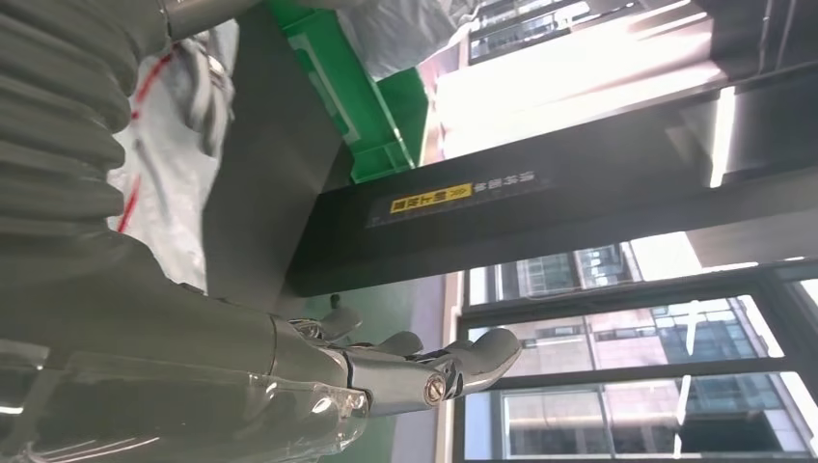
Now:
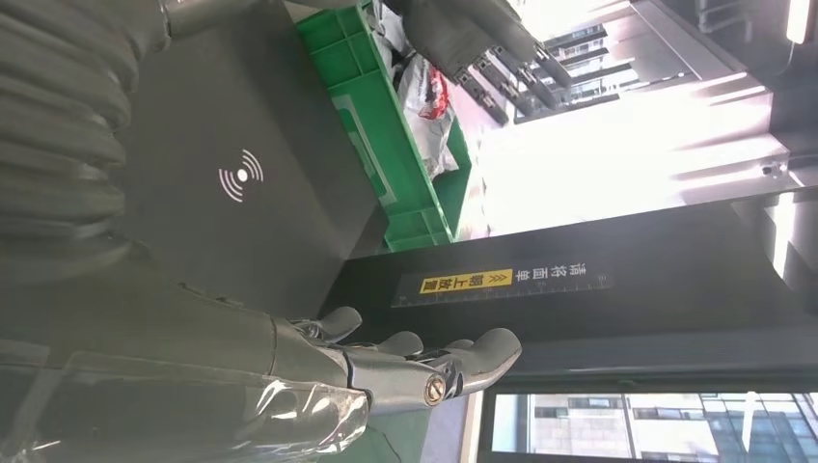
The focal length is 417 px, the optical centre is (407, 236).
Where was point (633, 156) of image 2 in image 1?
[585, 91]
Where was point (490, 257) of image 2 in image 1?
[450, 175]
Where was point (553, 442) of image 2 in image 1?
[524, 371]
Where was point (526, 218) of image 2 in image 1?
hidden
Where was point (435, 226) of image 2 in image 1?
[398, 159]
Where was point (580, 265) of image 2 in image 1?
[529, 173]
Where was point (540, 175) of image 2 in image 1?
[497, 115]
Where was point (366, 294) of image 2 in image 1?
[341, 220]
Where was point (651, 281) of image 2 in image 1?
[586, 178]
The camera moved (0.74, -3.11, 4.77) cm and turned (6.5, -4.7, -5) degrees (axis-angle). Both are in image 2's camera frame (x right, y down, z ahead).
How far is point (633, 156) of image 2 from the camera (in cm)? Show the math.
In image 1: (585, 91)
Lens distortion: small
Without the rotation = (585, 91) rotated by (-6.5, 4.7, 5) degrees = (631, 155)
Disparity in x = 631 − 633 = -2 px, too small to triangulate
Depth ≈ 379.5 cm
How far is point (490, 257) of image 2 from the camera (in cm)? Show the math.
In image 1: (450, 175)
Lens distortion: small
Without the rotation = (450, 175) rotated by (-6.5, 4.7, 5) degrees = (487, 228)
Disparity in y = 228 − 257 = -29 px
Pixels from centre = 228 − 236 = -8 px
Depth = (focal length × move down − pixels from centre × move ahead) / disparity = (417 × (-3.11) − (-8) × 4.77) / (-29) = (-1296.87 − (-38.16)) / (-29) = -1258.71 / (-29) = 43.4 cm
